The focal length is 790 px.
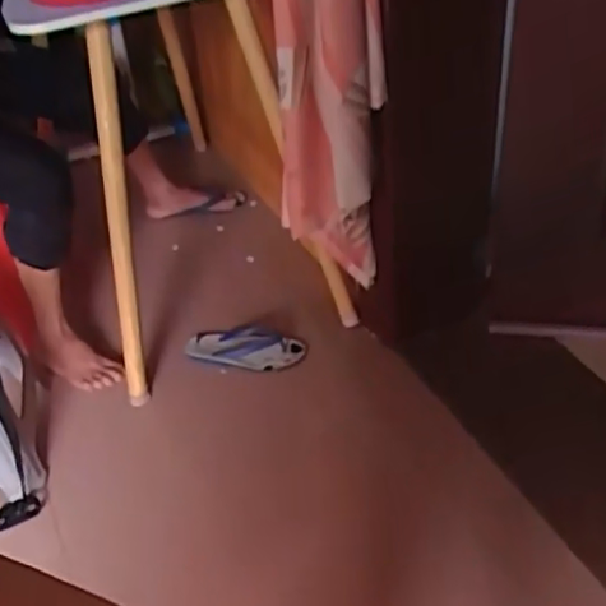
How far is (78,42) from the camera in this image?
154.1 centimetres

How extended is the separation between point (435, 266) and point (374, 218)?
0.669ft

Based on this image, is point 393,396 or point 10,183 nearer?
point 10,183

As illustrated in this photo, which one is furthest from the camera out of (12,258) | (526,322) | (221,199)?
(221,199)

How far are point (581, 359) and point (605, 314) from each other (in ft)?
0.349

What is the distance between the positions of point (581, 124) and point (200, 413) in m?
0.868

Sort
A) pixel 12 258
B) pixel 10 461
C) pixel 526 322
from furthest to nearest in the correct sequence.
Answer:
pixel 526 322 → pixel 12 258 → pixel 10 461

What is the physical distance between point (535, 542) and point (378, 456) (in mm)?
319

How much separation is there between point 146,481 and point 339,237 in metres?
0.601

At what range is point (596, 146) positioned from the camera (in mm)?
1367

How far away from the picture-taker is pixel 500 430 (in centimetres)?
167.6

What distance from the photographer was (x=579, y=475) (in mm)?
1659

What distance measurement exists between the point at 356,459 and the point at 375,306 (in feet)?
1.007

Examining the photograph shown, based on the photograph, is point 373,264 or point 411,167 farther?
point 373,264

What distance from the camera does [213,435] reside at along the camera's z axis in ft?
5.081

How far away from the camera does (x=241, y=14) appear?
1174 millimetres

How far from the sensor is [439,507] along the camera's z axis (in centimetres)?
148.8

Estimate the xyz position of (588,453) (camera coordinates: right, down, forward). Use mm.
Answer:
(585, 308, 1646)

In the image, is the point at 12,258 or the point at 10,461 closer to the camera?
the point at 10,461

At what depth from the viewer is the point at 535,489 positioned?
168.1 centimetres

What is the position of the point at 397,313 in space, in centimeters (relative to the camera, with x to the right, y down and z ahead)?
(18.8, 2.0, 159.4)

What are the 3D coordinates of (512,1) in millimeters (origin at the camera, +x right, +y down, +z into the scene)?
(328, -472, 1253)

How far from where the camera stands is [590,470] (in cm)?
165.3
